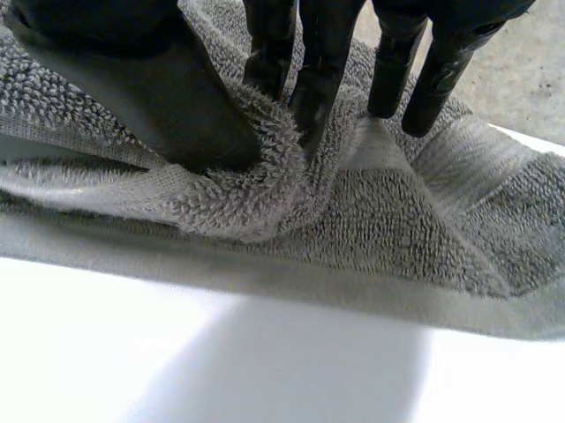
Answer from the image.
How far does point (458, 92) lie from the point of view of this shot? 607mm
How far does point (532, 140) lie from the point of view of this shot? 545mm
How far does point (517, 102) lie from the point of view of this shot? 563mm
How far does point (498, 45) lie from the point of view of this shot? 555mm
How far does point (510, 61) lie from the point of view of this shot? 551mm
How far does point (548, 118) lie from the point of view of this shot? 545mm
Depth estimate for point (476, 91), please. 591mm
